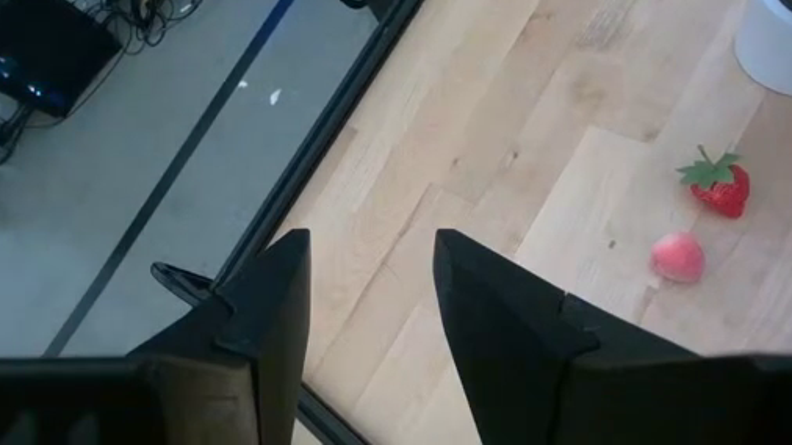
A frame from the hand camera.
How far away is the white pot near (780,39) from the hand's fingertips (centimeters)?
About 36.8 centimeters from the white pot.
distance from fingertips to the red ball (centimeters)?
The fingertips are 31.2 centimeters from the red ball.
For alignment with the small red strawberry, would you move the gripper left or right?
Hmm, right.
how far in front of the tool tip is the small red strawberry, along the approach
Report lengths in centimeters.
21.5 centimeters ahead.
